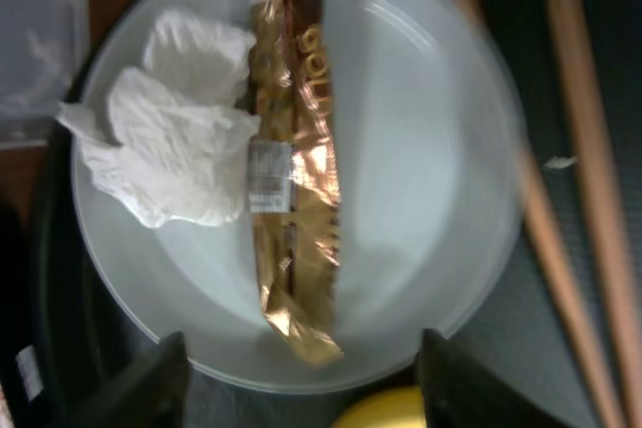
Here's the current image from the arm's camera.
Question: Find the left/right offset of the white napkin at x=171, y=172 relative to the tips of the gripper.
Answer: 0.046 m to the left.

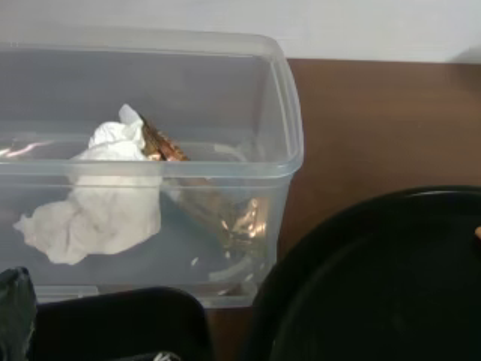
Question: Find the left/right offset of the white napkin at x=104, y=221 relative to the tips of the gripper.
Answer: 0.090 m to the left.

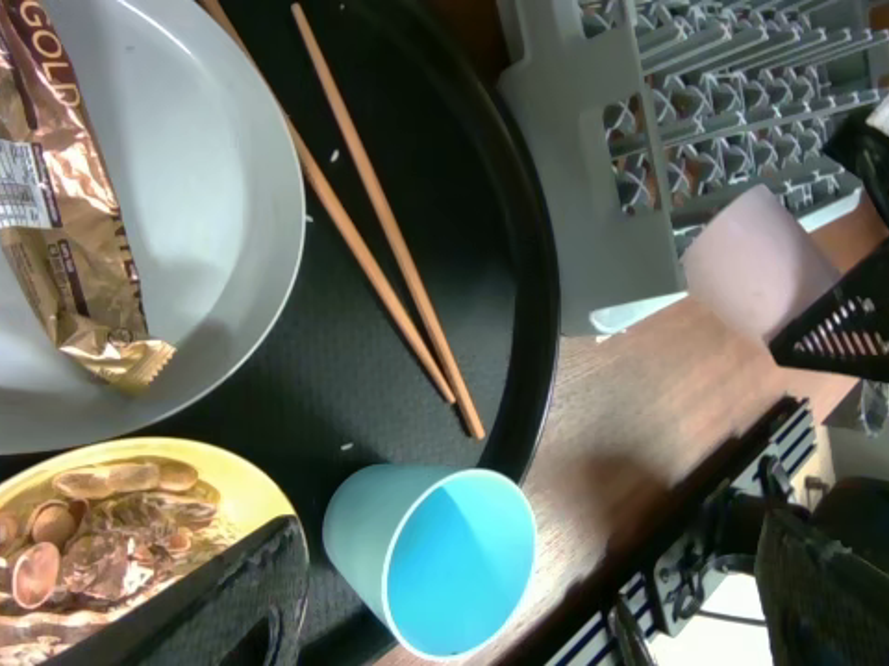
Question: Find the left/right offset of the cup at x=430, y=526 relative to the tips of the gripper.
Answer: 0.054 m to the left.

